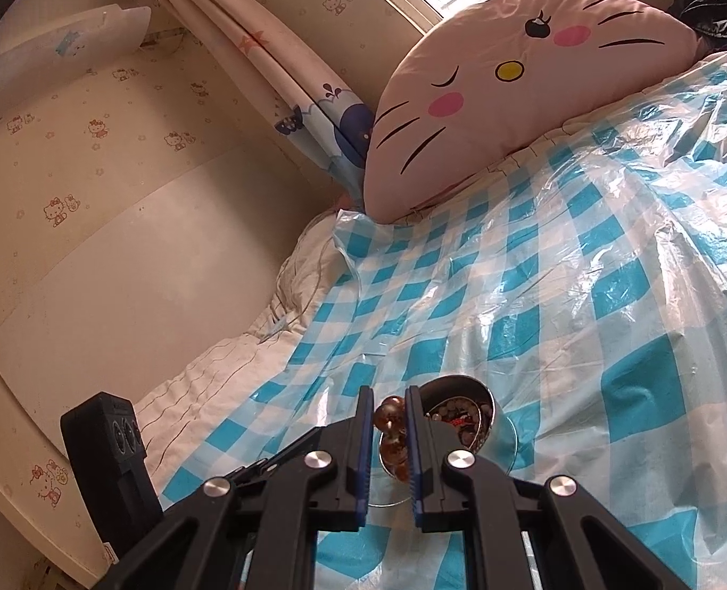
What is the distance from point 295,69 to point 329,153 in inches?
13.43

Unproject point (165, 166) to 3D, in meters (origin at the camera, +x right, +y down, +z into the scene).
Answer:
(-0.691, -0.454, 0.920)

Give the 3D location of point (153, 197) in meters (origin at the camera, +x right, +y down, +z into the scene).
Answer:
(-0.679, -0.322, 0.861)

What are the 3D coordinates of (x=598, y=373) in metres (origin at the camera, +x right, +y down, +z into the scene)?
(0.163, 0.053, 0.180)

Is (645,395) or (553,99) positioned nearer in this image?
(645,395)

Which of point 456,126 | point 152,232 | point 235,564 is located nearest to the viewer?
point 235,564

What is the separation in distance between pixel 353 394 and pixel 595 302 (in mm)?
313

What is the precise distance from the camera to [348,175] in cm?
97.3

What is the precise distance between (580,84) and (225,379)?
971 millimetres

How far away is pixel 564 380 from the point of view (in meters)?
0.205

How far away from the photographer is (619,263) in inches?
9.03

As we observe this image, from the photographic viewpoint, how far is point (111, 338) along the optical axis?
666 millimetres

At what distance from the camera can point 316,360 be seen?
570 mm

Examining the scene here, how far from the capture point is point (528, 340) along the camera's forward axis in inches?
10.56

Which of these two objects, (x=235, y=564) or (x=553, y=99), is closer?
(x=235, y=564)

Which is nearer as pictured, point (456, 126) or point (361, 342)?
point (361, 342)

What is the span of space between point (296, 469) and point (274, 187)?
128.2 cm

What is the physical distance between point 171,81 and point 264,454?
151.8cm

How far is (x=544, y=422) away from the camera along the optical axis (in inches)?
7.74

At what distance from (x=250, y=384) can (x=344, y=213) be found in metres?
0.483

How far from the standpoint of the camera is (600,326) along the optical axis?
206 mm

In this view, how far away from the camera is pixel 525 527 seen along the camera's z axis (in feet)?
0.184

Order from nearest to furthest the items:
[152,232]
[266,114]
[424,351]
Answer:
1. [424,351]
2. [152,232]
3. [266,114]
